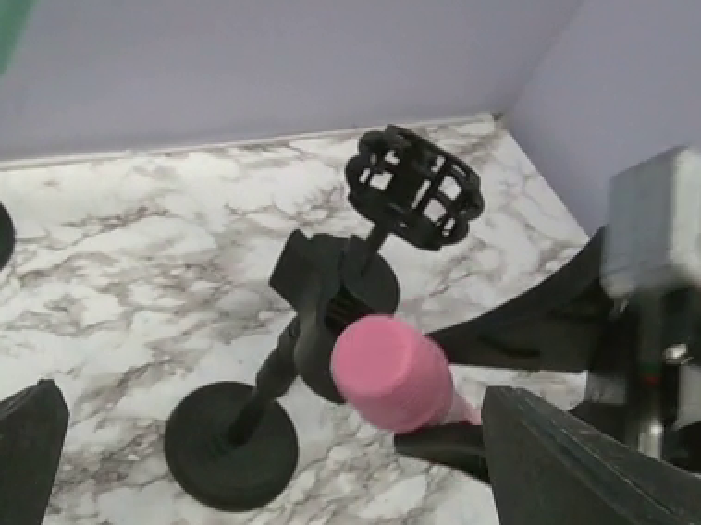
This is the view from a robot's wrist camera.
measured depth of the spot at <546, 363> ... 0.328 meters.
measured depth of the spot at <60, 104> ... 0.656 meters.
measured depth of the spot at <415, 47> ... 0.847 meters.
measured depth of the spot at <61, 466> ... 0.515 meters.
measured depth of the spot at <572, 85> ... 0.979 meters.
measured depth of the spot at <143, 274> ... 0.649 meters.
